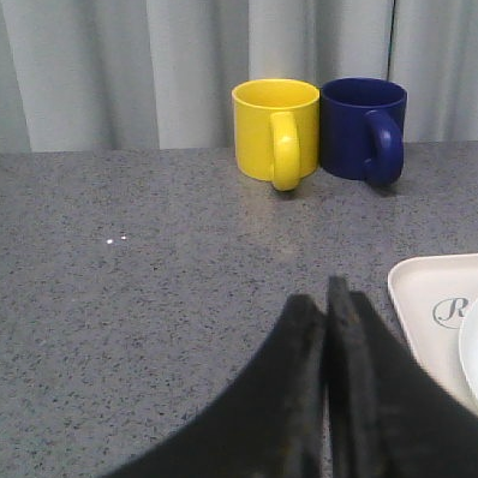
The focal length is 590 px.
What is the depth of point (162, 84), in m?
0.628
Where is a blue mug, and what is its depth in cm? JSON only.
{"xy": [362, 109], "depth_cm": 56.6}
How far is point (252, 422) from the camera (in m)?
0.073
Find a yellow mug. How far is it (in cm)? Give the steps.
Pixel: (276, 109)
Edge pixels: (234, 134), (317, 134)
Apparent span = 317 - 234 = 83 px
Actual span ≈ 8.4 cm
Depth = focal length * actual span / apparent span = 590 * 8.4 / 83 = 59.7 cm
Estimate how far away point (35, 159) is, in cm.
63.4
